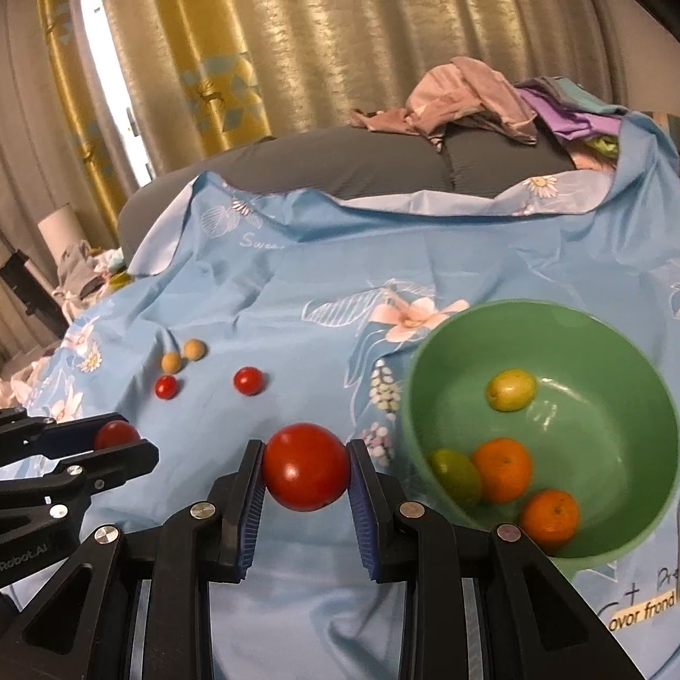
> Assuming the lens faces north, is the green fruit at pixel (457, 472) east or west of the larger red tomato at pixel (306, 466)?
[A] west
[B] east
[B] east
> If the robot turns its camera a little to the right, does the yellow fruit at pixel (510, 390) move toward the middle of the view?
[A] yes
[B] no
[A] yes
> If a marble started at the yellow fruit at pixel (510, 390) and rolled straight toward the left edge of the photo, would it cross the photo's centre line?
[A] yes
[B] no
[A] yes
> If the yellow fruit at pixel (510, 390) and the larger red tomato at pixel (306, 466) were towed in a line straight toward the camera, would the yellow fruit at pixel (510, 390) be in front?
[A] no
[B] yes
[A] no
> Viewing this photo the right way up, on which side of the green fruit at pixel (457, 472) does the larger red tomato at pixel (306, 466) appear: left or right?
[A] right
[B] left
[B] left
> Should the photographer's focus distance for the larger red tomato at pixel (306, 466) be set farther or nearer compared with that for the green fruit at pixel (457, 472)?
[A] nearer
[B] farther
[A] nearer
